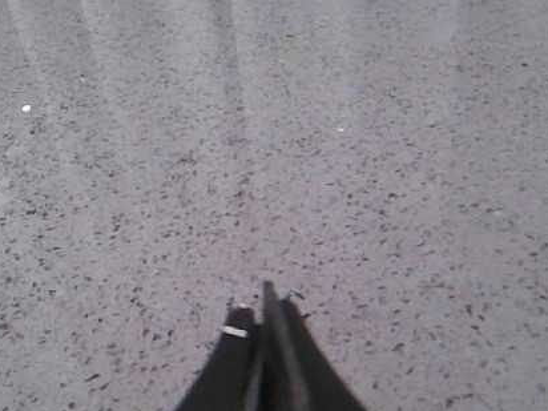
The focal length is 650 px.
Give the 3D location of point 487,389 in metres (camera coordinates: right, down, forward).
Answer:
(0.054, 0.046, 0.171)

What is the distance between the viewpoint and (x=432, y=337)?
186 millimetres

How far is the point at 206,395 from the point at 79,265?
0.149 meters

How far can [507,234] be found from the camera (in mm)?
218

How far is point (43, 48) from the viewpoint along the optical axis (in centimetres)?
38.7

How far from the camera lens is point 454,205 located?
23.2 cm

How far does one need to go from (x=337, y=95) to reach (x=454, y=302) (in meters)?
0.140

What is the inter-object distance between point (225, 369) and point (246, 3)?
14.41 inches

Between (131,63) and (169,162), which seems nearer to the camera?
(169,162)

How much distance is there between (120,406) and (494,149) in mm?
169

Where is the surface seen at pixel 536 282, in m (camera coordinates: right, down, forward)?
(0.078, 0.023, 0.200)

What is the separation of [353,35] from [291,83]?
65 mm

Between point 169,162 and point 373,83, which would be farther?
point 373,83

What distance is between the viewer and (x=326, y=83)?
31.9cm

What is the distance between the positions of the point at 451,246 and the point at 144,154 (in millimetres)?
133

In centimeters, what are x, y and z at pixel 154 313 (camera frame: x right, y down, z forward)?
(-3.6, 3.3, 20.1)

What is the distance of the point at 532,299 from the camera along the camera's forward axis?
0.638 feet

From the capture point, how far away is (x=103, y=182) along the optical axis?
0.860 ft

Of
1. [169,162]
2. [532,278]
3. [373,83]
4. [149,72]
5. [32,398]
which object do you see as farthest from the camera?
[149,72]

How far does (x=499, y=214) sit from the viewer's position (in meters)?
0.226

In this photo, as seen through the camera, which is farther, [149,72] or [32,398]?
[149,72]

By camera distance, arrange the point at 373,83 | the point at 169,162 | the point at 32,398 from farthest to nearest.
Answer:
the point at 373,83 → the point at 169,162 → the point at 32,398

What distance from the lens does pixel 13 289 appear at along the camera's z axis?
0.215 metres
